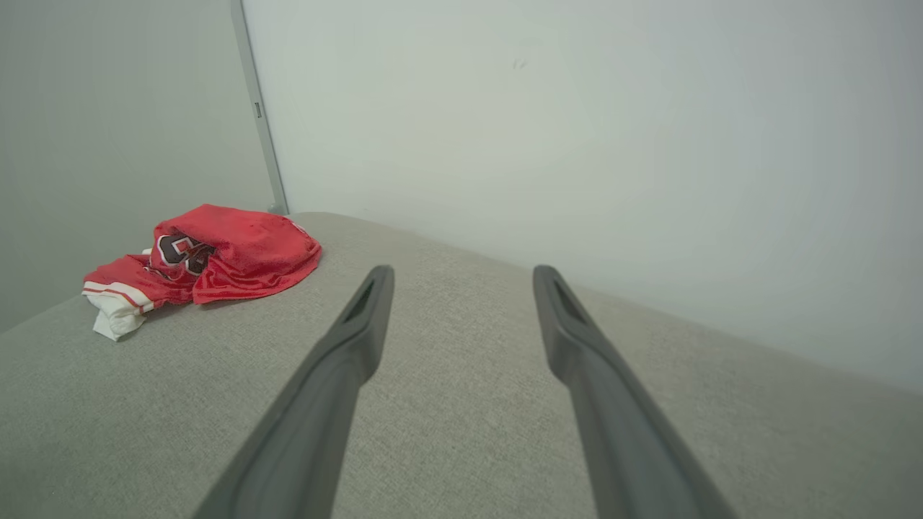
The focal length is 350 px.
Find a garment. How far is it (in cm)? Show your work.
Position in the image: (217, 252)
Endpoints: (185, 212), (211, 302)
Size in pixels = √((211 − 185)² + (302 − 212)²) = 94 px
True size ≈ 10.2 cm
Distance = focal length × true size ÷ size in pixels = 350 × 10.2 ÷ 94 = 38.0 cm
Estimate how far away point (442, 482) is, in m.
0.222
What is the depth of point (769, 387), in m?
0.299
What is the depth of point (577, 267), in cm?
60.1
